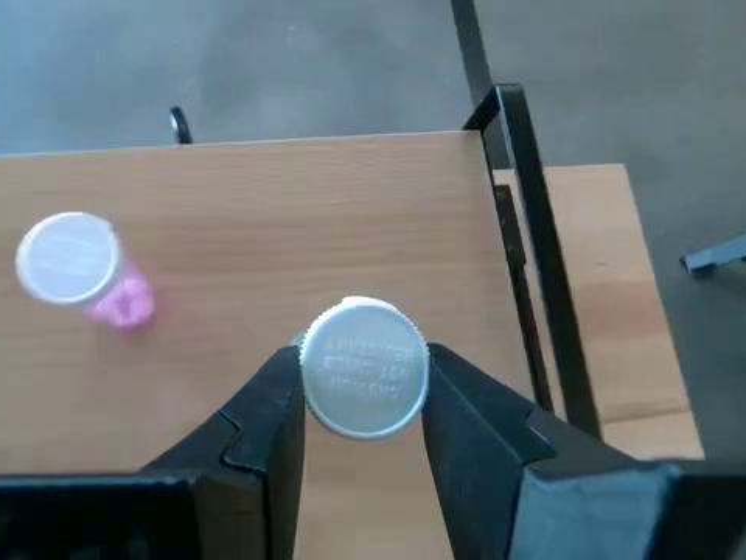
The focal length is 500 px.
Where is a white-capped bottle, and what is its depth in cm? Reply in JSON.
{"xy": [364, 367], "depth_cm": 9.8}
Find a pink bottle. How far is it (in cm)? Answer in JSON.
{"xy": [87, 273], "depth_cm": 13.7}
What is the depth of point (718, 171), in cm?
140.4
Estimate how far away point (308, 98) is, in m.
1.361
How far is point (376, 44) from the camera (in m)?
1.430
